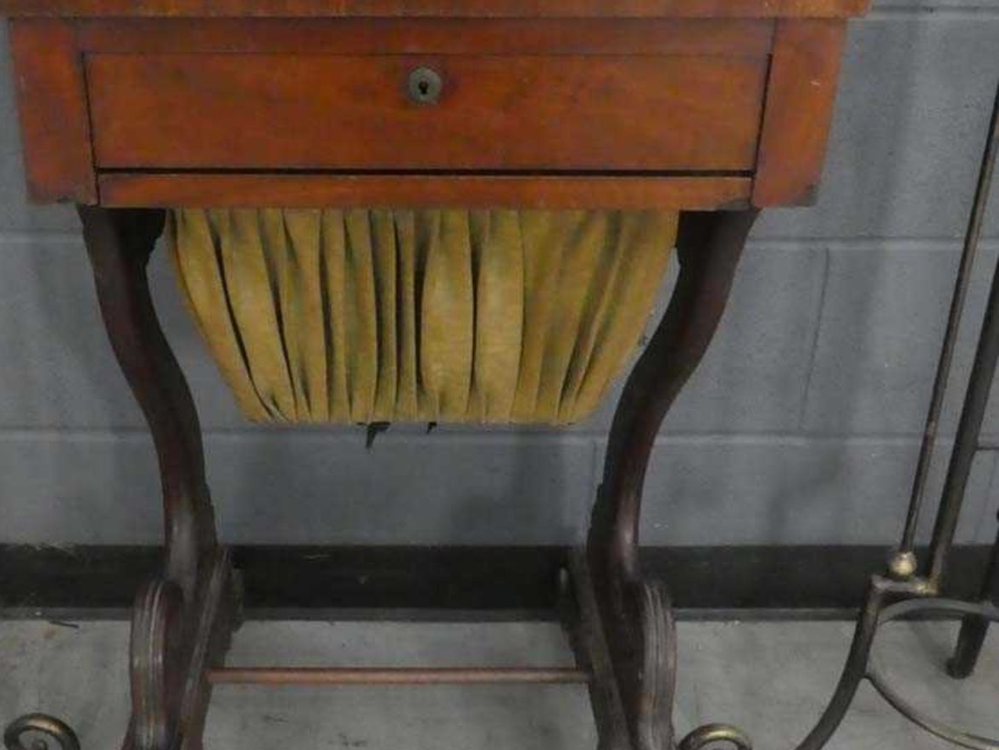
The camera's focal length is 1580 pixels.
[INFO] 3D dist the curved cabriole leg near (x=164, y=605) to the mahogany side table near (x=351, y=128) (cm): 45
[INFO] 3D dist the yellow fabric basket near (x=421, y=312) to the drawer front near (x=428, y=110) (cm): 24
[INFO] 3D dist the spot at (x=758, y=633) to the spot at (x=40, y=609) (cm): 68
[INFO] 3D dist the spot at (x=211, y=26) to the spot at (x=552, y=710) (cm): 74
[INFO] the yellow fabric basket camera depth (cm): 109
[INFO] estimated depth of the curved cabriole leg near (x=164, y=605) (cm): 117
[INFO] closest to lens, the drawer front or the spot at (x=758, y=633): drawer front
